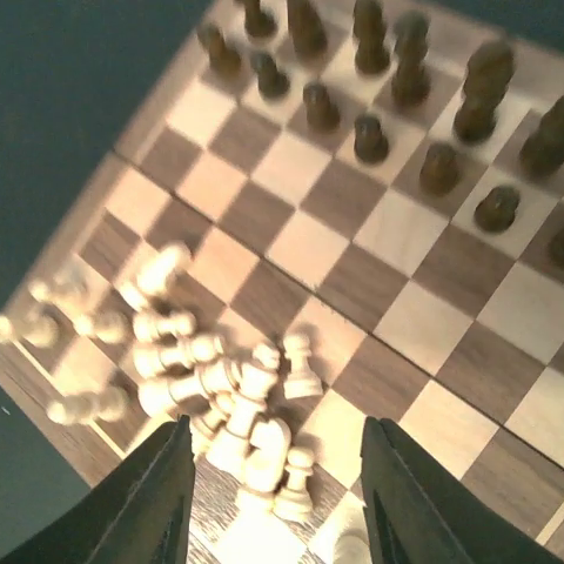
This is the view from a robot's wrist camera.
The pale cream turned chessman at (108, 404) lies roughly 5.7 inches from the fingertips.
The gap between the jaw tips and the board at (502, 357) is about 4.9 inches.
